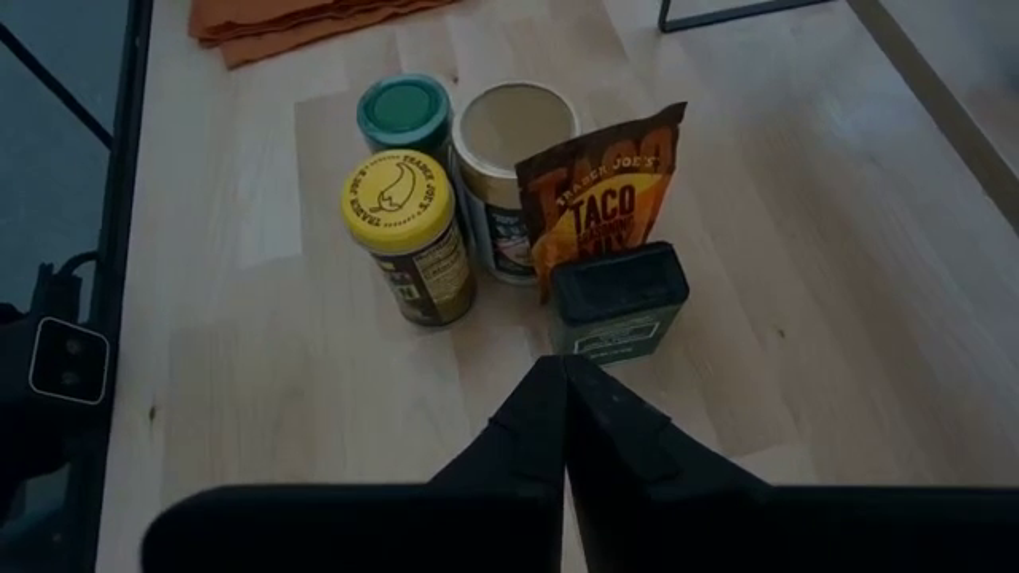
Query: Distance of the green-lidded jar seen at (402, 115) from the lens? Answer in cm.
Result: about 24.4 centimeters
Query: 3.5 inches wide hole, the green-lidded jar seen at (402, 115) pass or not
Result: yep
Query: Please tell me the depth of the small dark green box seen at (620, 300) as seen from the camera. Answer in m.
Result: about 0.229 meters
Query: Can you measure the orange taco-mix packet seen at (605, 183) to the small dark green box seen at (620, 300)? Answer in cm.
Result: about 5.5 centimeters
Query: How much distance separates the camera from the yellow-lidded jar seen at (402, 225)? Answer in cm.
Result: about 21.8 centimeters
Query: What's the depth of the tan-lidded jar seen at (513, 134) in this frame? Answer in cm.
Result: about 23.5 centimeters
